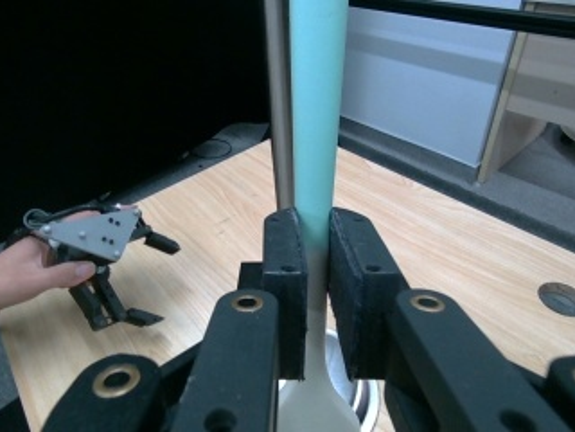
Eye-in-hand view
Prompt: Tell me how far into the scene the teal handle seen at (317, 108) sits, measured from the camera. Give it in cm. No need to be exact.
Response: Approximately 8 centimeters

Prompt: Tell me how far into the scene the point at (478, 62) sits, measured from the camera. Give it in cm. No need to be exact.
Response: Approximately 138 centimeters

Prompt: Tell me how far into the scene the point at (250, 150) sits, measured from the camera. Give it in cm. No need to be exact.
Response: Approximately 76 centimeters

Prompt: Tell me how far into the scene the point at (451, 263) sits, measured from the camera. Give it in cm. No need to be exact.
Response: Approximately 50 centimeters

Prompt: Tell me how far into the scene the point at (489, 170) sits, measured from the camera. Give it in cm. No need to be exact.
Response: Approximately 159 centimeters

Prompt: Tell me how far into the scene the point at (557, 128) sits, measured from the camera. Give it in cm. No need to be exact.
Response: Approximately 187 centimeters

